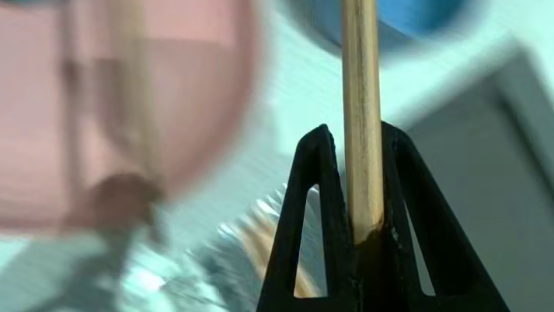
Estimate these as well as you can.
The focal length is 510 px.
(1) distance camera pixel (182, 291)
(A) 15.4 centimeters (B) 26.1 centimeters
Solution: B
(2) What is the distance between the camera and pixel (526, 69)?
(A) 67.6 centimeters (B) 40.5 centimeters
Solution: B
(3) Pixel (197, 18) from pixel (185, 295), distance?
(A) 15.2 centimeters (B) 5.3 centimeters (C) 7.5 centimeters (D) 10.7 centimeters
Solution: A
